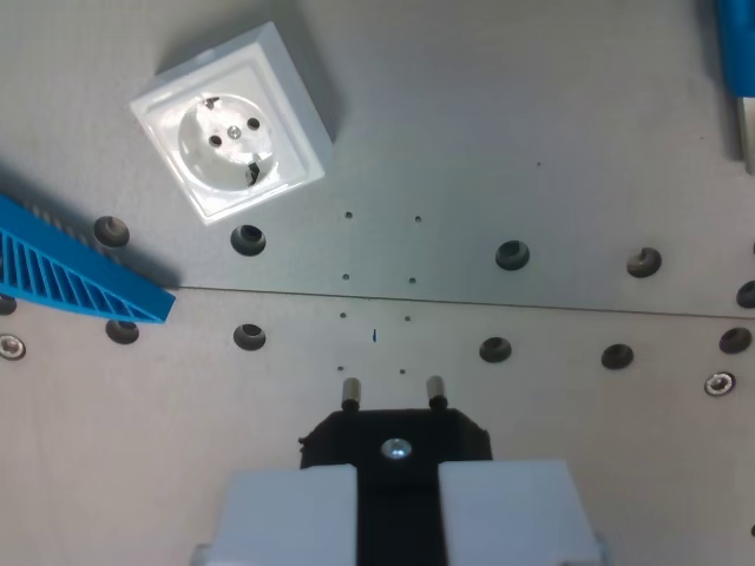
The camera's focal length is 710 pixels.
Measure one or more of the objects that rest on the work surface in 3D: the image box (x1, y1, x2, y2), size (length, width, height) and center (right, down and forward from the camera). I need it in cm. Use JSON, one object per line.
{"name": "white power socket", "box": [131, 22, 333, 224], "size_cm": [6.0, 6.0, 4.9], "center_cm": [-5.8, -7.1, 31.0]}

